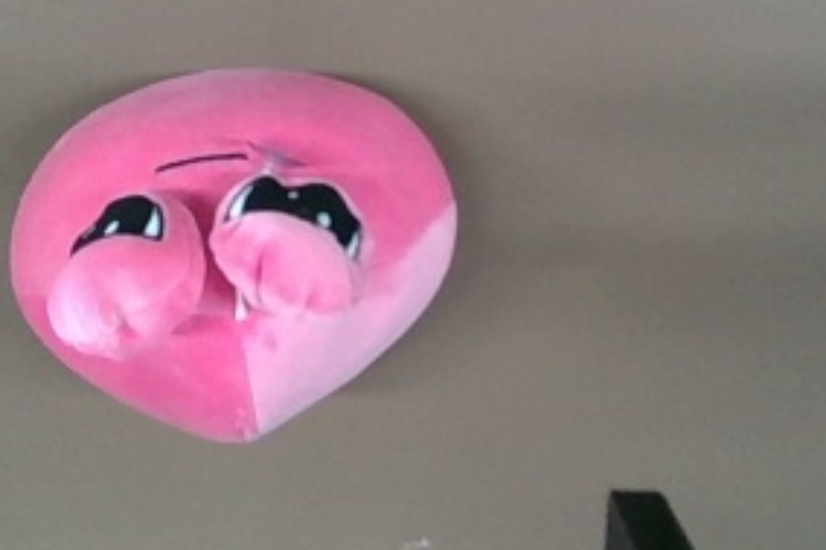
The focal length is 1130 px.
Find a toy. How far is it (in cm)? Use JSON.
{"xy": [231, 234], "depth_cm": 37.1}
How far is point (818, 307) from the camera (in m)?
0.56
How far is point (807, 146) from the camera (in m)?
0.55
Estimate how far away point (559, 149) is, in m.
0.55
